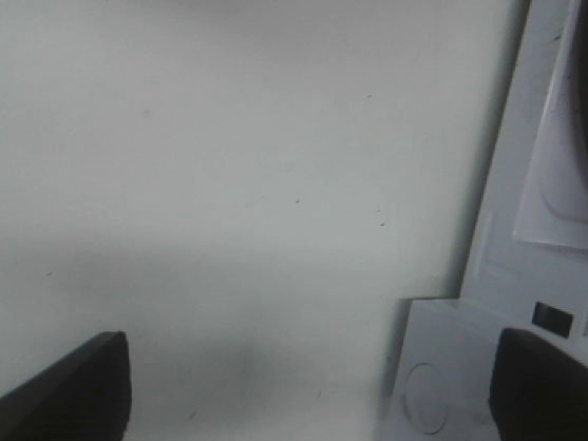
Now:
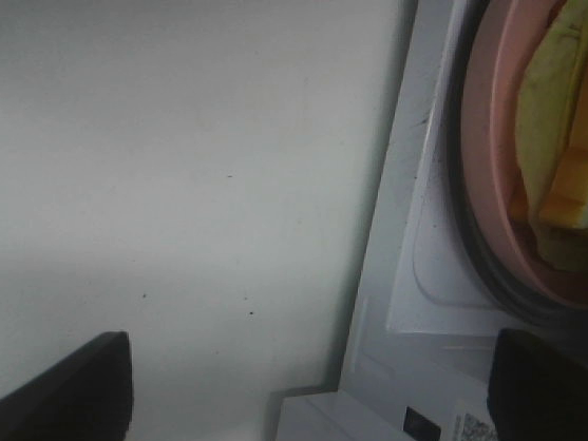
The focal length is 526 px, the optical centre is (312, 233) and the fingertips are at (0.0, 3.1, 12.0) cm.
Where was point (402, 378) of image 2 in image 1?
[531, 277]
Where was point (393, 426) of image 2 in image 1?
[521, 321]
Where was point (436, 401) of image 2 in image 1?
[568, 293]
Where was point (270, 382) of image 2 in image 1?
[397, 290]
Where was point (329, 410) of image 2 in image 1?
[456, 311]
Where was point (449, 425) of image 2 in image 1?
[582, 312]
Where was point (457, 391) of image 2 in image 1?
out of view
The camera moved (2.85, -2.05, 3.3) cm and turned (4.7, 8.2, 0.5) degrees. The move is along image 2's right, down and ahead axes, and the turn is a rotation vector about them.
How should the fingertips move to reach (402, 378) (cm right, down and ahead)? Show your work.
Same point in image 1: (531, 277)
Lens distortion: small
With the camera's turn undone = (531, 277) rotated by (-4.7, -8.2, -0.5) degrees = (449, 316)
Parallax in y = 316 - 378 = -62 px
Pixels from centre = 316 - 233 = 83 px
Depth = (focal length · move down - pixels from centre · move ahead) / parallax = (526 · (-2.05) - 83 · 3.3) / (-62) = (-1078.3 - 273.9) / (-62) = -1352.2 / (-62) = 21.8 cm
Right of the camera = (x - centre x) · depth / focal length = (402 - 312) · 21.8 / 526 = 3.7 cm
Down from the camera = (y - centre y) · depth / focal length = (378 - 233) · 21.8 / 526 = 6.0 cm
From the fingertips = (right, down, depth) - fingertips = (3.7, 6.0, 21.8) - (0.0, 3.1, 12.0) = (3.7, 2.9, 9.8) cm
Is that point where the fingertips would close? no
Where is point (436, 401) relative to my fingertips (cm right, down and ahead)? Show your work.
Same point in image 1: (568, 293)
Lens distortion: small
With the camera's turn undone = (568, 293) rotated by (-4.7, -8.2, -0.5) degrees = (483, 331)
Parallax in y = 331 - 401 = -70 px
Pixels from centre = 331 - 233 = 98 px
Depth = (focal length · move down - pixels from centre · move ahead) / parallax = (526 · (-2.05) - 98 · 3.3) / (-70) = (-1078.3 - 323.4) / (-70) = -1401.7 / (-70) = 20.0 cm
Right of the camera = (x - centre x) · depth / focal length = (436 - 312) · 20.0 / 526 = 4.7 cm
Down from the camera = (y - centre y) · depth / focal length = (401 - 233) · 20.0 / 526 = 6.4 cm
From the fingertips = (right, down, depth) - fingertips = (4.7, 6.4, 20.0) - (0.0, 3.1, 12.0) = (4.7, 3.3, 8.0) cm
Is that point where the fingertips would close? no
